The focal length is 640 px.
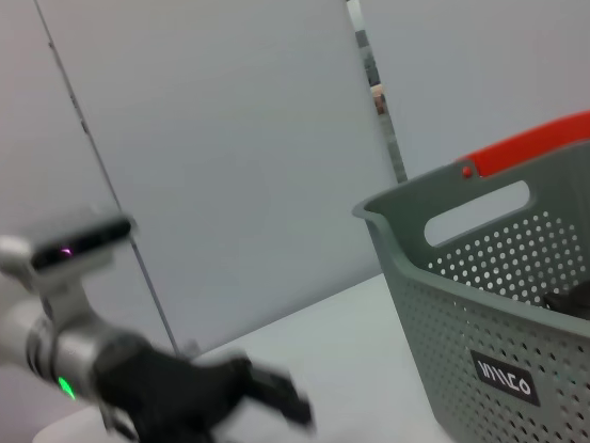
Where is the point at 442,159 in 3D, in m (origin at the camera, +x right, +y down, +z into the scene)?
(0.199, -0.084, 0.875)

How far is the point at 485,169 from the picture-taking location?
0.571m

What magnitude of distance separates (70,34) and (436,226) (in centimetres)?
55.4

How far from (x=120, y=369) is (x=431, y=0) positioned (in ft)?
1.881

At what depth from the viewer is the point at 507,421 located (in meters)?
0.400

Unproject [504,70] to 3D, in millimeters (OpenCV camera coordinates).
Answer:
(226, -163, 705)

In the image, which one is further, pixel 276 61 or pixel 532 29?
pixel 276 61

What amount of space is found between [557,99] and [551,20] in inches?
3.06

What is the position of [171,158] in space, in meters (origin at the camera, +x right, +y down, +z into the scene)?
(-0.162, -0.082, 0.846)

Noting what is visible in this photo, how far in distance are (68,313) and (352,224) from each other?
52.4 centimetres

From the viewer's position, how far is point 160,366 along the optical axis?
44.5 centimetres

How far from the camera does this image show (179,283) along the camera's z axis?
86.9 centimetres

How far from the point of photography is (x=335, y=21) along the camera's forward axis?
0.890 meters

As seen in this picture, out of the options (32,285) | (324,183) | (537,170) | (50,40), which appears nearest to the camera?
(32,285)

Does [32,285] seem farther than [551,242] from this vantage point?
No

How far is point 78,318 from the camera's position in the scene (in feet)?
1.603

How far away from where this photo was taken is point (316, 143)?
2.969 feet

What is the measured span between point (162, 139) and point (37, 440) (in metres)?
0.403

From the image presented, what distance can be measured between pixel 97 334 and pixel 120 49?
45.4 cm

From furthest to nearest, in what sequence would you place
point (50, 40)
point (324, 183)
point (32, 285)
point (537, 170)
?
point (324, 183) → point (50, 40) → point (537, 170) → point (32, 285)

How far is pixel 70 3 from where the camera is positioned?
2.579 ft

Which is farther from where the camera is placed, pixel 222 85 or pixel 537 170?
pixel 222 85

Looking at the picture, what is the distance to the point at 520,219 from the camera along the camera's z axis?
1.924 feet
